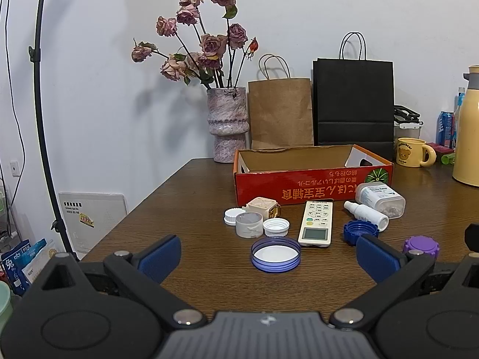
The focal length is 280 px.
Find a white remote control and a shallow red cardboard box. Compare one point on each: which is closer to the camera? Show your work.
White remote control: pixel (317, 222), depth ≈ 42.7 cm
Shallow red cardboard box: pixel (294, 174), depth ≈ 52.4 cm
Depths: 42.7 < 52.4
Answer: white remote control
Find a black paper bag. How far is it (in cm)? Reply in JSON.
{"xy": [353, 93], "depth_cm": 81.7}
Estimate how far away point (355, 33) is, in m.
0.839
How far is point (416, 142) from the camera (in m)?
0.759
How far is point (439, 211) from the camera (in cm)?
47.0
